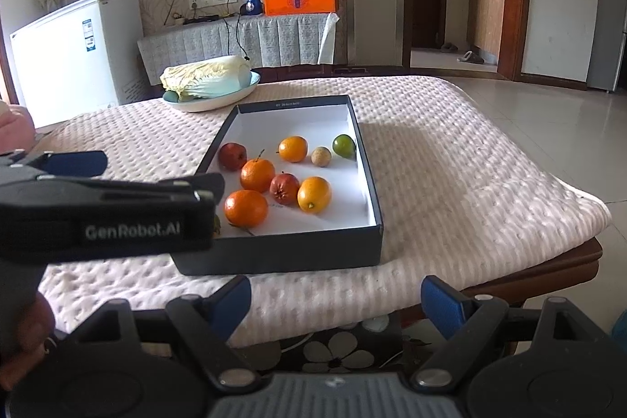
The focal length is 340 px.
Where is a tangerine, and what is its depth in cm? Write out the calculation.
Pixel: (244, 207)
Edge pixels: (224, 209), (268, 209)
Size in the image = 268 - 224 = 44 px
Actual size ≈ 4.0 cm
Distance from the camera = focal length · actual size / size in the image = 340 · 4.0 / 44 = 30.9 cm
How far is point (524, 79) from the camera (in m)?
2.346
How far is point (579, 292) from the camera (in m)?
0.774
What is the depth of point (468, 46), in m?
3.222
